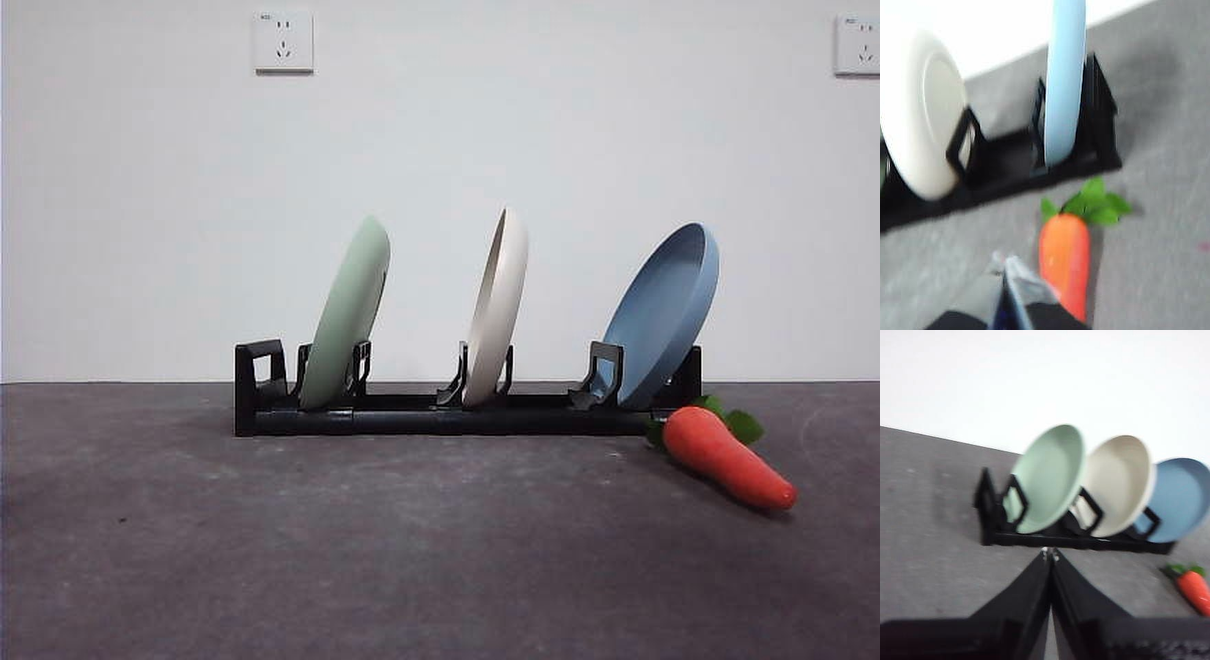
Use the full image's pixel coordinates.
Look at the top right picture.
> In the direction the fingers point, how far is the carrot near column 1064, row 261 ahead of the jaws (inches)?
7.3 inches
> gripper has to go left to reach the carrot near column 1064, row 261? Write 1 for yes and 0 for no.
0
